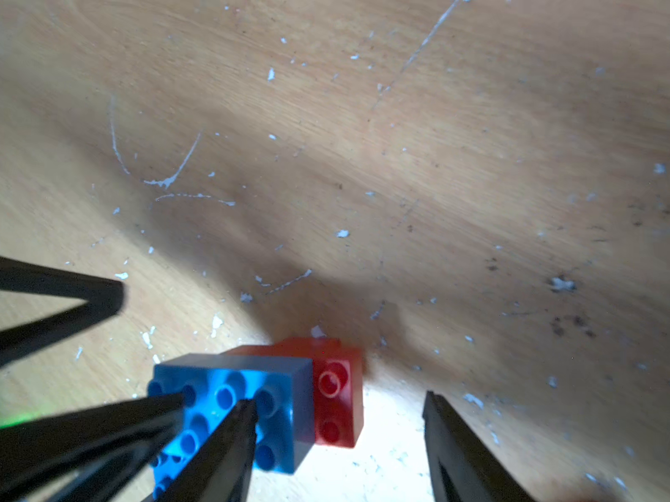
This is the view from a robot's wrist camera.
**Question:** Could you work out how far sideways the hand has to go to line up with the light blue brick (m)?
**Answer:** Something like 0.044 metres to the left.

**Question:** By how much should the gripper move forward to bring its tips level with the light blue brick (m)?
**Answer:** Estimated 0.011 metres.

